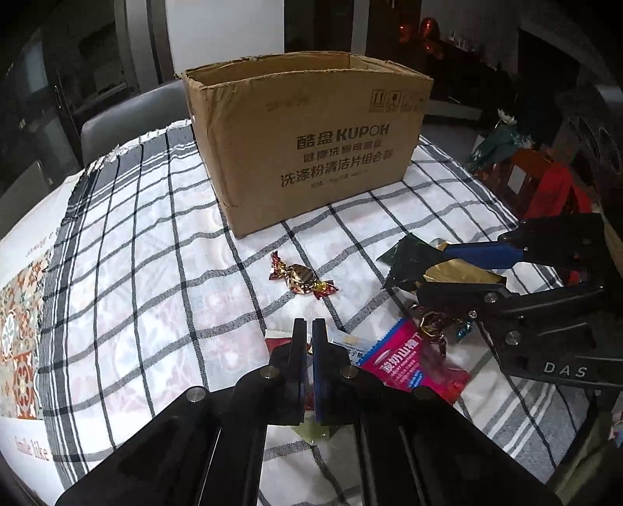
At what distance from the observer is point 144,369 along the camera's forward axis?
155 millimetres

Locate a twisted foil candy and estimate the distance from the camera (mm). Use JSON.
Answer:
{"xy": [301, 277], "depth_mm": 192}

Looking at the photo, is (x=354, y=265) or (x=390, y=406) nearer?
(x=390, y=406)

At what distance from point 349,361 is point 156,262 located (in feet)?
0.72

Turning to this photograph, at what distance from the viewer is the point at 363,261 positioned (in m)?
0.22

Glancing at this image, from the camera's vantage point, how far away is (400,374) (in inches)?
5.66

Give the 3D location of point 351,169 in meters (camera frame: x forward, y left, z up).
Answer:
(0.230, -0.044, 0.098)

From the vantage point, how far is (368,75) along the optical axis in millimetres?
144

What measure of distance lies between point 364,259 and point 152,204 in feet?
0.92

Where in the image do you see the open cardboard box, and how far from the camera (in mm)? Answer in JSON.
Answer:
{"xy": [312, 155], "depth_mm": 193}

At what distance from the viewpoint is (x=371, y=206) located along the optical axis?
0.27 metres

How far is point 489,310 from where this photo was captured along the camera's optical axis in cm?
8.2

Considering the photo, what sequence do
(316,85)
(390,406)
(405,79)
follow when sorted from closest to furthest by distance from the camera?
(390,406), (316,85), (405,79)

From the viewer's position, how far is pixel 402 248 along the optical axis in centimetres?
15.0

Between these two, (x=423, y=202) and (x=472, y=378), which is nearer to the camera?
(x=472, y=378)

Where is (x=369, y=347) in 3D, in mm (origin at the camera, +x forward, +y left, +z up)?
(168, -45, -62)

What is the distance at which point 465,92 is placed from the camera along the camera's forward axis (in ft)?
6.56

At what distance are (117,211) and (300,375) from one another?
35.7 centimetres

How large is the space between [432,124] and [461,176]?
2.77 metres

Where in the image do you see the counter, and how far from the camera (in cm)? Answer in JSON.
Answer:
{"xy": [148, 272], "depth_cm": 20.9}

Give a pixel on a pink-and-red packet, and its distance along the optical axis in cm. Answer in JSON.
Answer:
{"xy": [409, 359], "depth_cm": 15.0}
